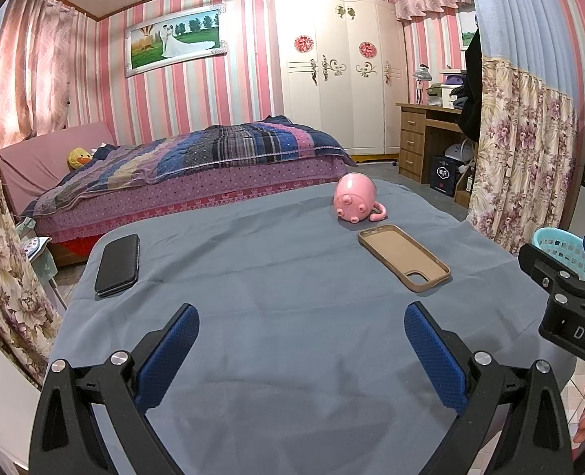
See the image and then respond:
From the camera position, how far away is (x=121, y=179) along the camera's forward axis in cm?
109.9

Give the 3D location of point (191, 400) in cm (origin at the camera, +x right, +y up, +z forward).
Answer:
(-9.0, -14.5, 17.7)

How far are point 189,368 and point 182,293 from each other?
12.1 centimetres

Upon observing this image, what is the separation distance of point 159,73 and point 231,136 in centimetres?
209.7

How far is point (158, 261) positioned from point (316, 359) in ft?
0.951

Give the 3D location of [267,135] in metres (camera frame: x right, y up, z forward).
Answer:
(-0.138, 0.549, 1.285)

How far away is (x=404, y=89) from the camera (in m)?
2.456

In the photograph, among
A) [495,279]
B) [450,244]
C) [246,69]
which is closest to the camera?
[495,279]

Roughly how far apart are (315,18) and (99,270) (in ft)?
9.549

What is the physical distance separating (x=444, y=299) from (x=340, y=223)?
0.228 m

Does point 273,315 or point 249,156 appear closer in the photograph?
point 273,315

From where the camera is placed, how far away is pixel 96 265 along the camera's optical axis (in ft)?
1.208

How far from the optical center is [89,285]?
31.9cm

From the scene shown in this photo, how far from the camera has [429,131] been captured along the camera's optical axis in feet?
6.008

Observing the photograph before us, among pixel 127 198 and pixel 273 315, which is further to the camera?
pixel 127 198

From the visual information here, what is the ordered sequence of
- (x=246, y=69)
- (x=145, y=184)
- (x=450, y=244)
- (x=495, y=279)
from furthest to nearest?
(x=246, y=69) > (x=145, y=184) > (x=450, y=244) > (x=495, y=279)

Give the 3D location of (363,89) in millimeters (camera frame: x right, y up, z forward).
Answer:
(782, 1655, 2398)

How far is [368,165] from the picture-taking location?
2.650 metres

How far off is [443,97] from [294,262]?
95.28 inches

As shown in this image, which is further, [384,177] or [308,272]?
[384,177]

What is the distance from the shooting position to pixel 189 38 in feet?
7.078

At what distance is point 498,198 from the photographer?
75.3 centimetres

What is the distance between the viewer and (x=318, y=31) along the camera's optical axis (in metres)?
1.999
